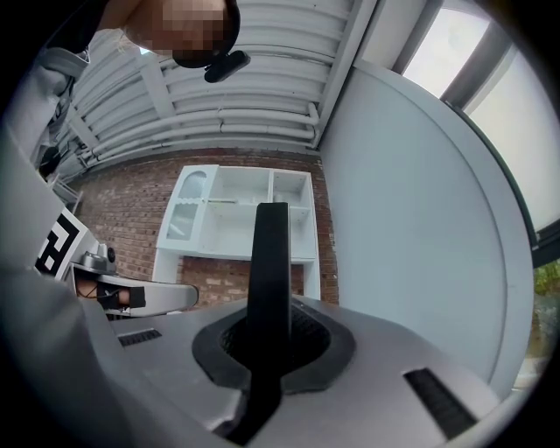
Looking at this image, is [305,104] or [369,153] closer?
[369,153]

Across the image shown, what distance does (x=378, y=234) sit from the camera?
648mm

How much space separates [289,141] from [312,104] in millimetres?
552

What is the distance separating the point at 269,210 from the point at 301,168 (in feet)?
4.762

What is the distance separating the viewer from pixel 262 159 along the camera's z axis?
53.56 inches

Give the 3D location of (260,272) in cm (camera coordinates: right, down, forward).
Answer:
(-1.3, 3.0, 8.0)

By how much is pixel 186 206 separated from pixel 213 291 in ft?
2.074

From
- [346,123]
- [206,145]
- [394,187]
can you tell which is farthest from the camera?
[206,145]

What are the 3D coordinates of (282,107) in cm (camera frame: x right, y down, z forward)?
(1.3, -135.2, 122.0)

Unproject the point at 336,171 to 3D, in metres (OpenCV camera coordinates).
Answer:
(0.520, -0.497, 1.139)

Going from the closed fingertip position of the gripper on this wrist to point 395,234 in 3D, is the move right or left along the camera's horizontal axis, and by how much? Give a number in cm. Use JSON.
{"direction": "right", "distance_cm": 57.2}

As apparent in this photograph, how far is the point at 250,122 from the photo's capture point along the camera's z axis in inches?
44.26

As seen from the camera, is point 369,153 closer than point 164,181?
Yes

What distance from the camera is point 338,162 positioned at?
1.108 m

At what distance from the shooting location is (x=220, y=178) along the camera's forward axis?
94.6 centimetres

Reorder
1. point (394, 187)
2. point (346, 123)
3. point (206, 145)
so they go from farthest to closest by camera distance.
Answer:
point (206, 145) > point (346, 123) > point (394, 187)

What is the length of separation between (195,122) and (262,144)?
78.8 centimetres

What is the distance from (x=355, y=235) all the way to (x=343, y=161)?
0.651 m

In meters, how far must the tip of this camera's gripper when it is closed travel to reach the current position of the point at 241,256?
0.669

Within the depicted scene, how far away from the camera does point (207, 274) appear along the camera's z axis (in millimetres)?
892

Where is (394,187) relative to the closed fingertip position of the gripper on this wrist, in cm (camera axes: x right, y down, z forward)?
(58.7, -24.3, 43.5)

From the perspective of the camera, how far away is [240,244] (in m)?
0.925

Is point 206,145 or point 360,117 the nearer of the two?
point 360,117

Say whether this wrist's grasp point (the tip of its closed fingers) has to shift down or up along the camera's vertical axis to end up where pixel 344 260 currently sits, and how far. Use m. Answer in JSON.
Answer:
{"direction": "down", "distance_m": 0.225}

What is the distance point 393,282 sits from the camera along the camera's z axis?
1.657 ft

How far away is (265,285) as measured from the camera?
7.6 centimetres

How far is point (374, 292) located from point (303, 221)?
0.661 m
